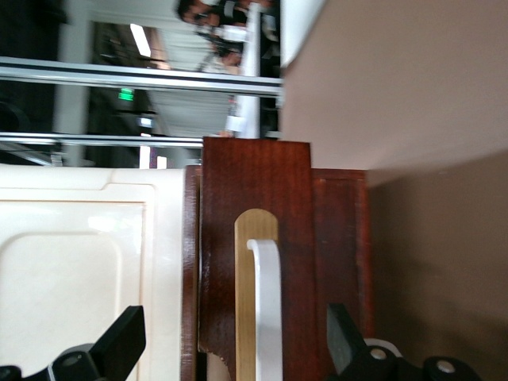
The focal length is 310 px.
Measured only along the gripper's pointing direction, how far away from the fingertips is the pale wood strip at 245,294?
21 millimetres
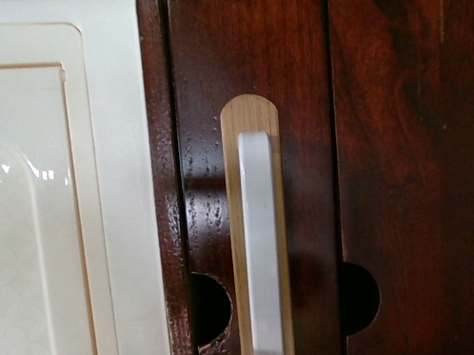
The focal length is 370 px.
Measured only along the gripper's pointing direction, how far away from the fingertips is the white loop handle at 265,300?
7 millimetres
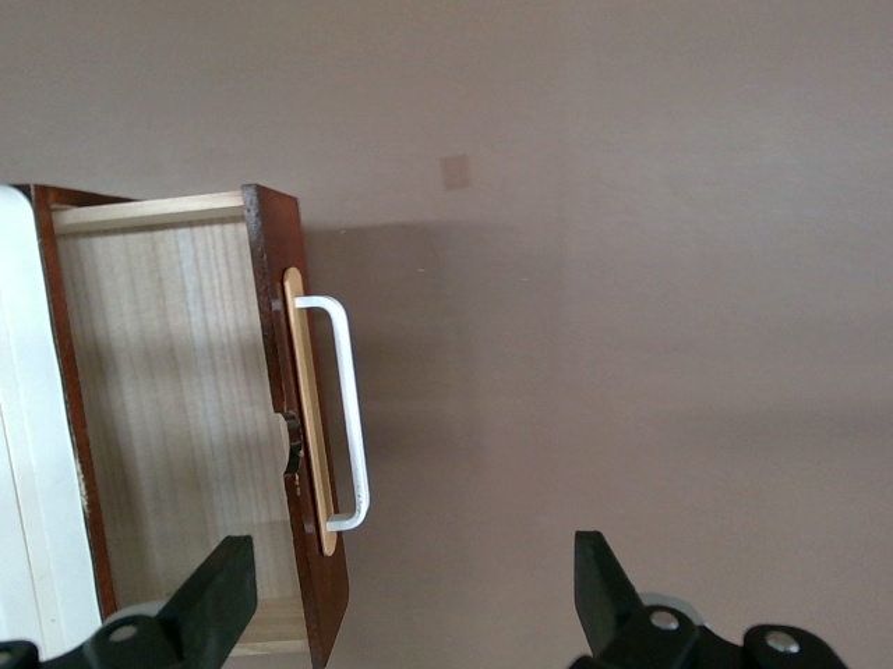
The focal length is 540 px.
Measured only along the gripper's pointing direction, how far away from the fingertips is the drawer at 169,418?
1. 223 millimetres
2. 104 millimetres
1
